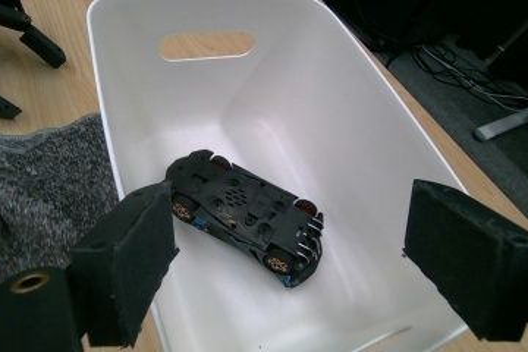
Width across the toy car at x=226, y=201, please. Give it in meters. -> 0.06 meters.
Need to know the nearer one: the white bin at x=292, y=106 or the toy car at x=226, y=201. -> The toy car.
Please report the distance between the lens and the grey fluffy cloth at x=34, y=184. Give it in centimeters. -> 23 centimeters.
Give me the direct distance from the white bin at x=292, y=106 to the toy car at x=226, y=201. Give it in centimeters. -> 13 centimeters.
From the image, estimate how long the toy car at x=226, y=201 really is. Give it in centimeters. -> 15 centimeters.
